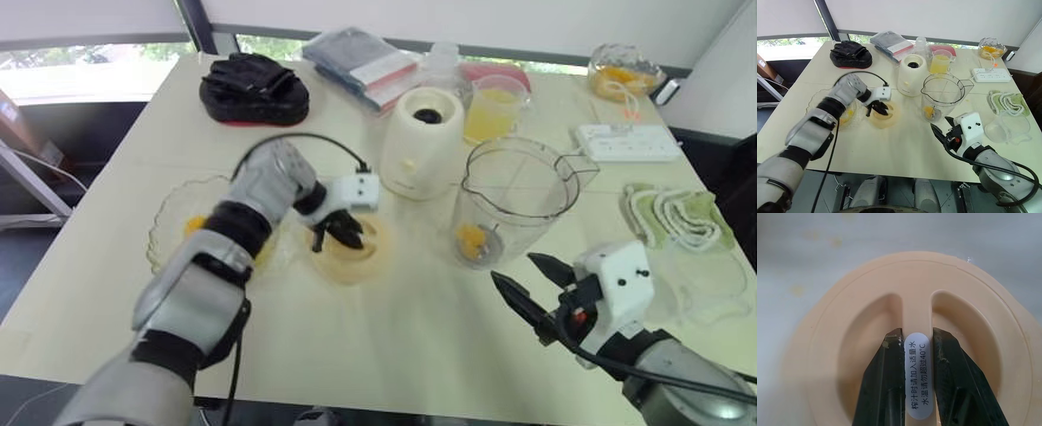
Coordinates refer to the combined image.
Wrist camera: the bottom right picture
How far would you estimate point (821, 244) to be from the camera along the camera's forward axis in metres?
0.146

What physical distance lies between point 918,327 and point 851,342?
40 millimetres

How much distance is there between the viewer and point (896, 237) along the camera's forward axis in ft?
0.491

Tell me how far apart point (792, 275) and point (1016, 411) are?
17.4cm

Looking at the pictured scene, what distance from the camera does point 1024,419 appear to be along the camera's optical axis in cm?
8.4

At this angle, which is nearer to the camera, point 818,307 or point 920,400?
point 920,400

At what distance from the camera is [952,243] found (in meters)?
0.150

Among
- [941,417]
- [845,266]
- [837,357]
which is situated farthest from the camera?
[845,266]

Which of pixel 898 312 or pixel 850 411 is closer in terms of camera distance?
pixel 850 411

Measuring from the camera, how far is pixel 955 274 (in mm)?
107

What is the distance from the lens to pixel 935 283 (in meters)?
0.104

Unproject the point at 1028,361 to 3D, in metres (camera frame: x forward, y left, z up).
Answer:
(0.092, -0.068, -0.022)

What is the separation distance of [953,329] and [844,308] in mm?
70

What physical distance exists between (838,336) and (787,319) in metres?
0.066

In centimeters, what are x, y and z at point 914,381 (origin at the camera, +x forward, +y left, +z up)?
(8.1, -0.7, -2.9)

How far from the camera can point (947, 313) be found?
114mm

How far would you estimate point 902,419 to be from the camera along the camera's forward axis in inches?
2.39
